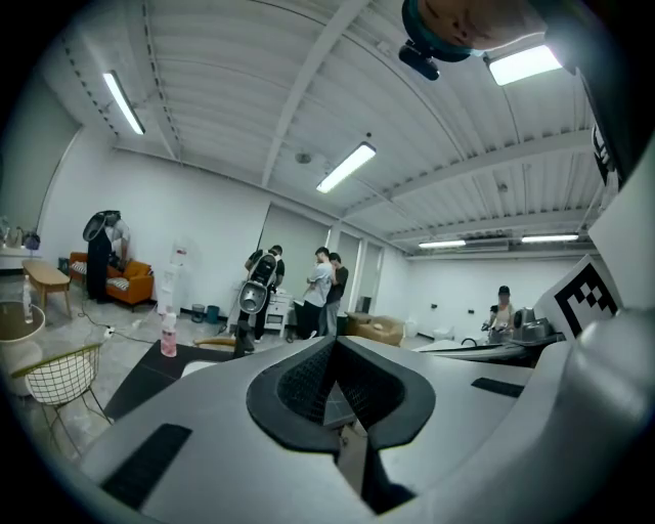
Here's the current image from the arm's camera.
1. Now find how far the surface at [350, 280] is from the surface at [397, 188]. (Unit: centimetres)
around 248 cm
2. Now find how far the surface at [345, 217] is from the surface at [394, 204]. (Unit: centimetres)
around 126 cm
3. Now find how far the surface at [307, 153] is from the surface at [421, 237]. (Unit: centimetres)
around 320 cm
